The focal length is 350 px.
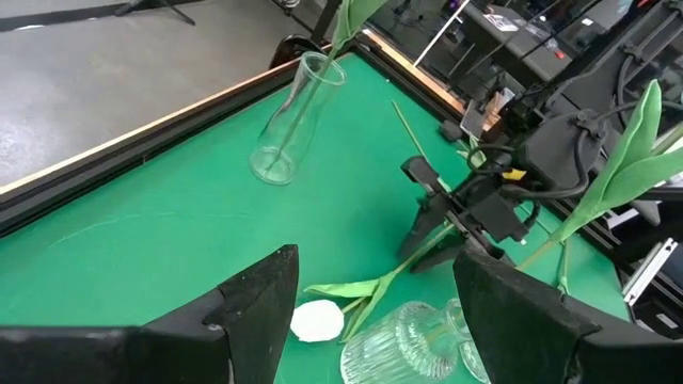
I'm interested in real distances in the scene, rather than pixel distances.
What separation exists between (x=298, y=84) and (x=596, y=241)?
738 millimetres

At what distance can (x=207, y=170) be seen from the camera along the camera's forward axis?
36.8cm

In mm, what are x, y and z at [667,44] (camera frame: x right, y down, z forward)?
(351, -164, 372)

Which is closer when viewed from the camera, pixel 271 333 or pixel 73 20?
pixel 271 333

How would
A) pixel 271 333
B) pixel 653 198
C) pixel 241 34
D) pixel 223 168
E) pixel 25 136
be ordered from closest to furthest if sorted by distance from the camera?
pixel 271 333 < pixel 223 168 < pixel 653 198 < pixel 25 136 < pixel 241 34

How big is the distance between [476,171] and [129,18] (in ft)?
6.718

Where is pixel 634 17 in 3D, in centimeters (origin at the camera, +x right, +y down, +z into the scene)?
(32.8, -20.1, 38.7)

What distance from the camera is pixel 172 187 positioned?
0.337m

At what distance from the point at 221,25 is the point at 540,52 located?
1.855m

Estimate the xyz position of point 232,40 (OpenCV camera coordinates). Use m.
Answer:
(-0.682, -0.940, 2.077)

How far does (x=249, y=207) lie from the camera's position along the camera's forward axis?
367mm

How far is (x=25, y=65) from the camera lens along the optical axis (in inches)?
51.70

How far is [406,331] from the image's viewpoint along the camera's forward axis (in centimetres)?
25.3

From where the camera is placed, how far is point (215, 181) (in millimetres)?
364

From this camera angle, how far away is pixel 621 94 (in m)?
0.379

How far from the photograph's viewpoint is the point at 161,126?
35.4 cm

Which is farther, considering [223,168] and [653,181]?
[223,168]

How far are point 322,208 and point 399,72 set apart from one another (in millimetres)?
473

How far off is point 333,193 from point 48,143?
49.66 inches

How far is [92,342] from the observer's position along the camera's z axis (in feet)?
0.117

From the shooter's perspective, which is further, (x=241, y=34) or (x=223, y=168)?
(x=241, y=34)

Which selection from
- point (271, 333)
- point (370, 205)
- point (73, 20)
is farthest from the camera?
point (73, 20)

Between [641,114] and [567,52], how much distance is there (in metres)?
1.073
